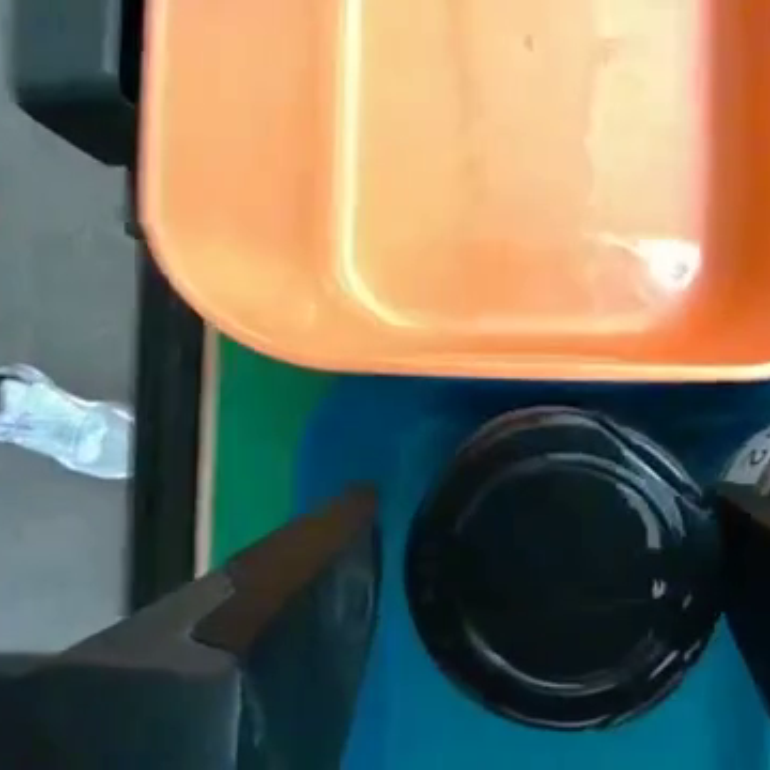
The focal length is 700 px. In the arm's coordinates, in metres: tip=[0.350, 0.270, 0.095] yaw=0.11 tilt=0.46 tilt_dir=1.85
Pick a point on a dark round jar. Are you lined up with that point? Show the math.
Dark round jar: pixel (563, 570)
Spot straight below the gripper: (553, 507)
Error right in the picture ≈ 0.001 m
Error up in the picture ≈ -0.006 m
Picture right, in the arm's axes = (cos(yaw), sin(yaw)) = (cos(0.11), sin(0.11)) = (0.994, 0.110)
Picture up, in the arm's axes = (-sin(yaw), cos(yaw)) = (-0.110, 0.994)
Move = error right * picture right + error up * picture up = 0.001 * (0.994, 0.110) + (-0.006) * (-0.110, 0.994) = (0.002, -0.006) m
Goal = tip + move = (0.350, 0.270) + (0.002, -0.006) = (0.352, 0.264) m
Length of the move = sqrt(0.002^2 + (-0.006)^2) = 0.006 m
Lined up (within 0.02 m)? 0.006 < 0.02, so yes
